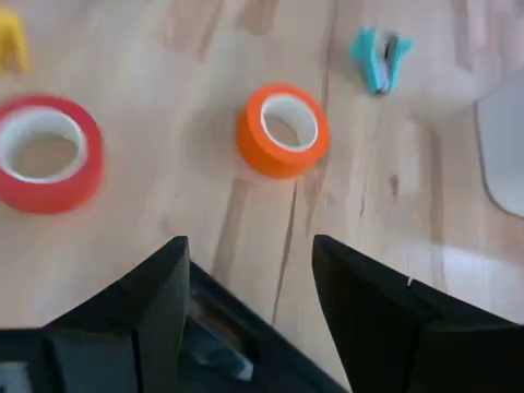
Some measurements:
Between the orange-red tape roll at pixel (x=32, y=116) and the teal claw-shaped staple remover at pixel (x=378, y=50), the nearer to the camera turns out to be the orange-red tape roll.
From the image, the width of the teal claw-shaped staple remover at pixel (x=378, y=50) is estimated at 5 centimeters.
As the crow flies, the orange-red tape roll at pixel (x=32, y=116) to the teal claw-shaped staple remover at pixel (x=378, y=50) is 27 centimeters.
